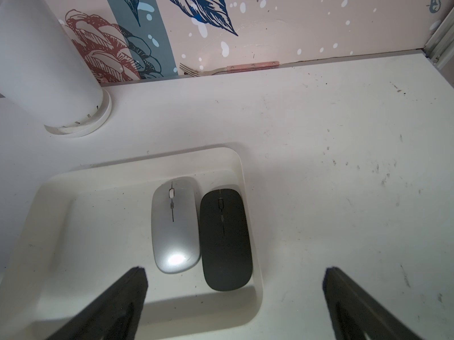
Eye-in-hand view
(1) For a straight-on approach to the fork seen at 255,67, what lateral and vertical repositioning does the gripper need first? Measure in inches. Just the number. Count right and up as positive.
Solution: [2.0, 3.4]
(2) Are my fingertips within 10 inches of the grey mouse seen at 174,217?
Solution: yes
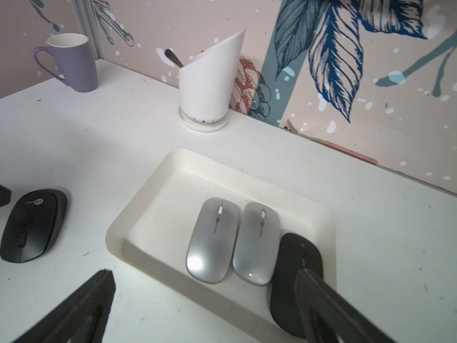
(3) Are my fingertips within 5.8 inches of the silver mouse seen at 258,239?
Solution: no
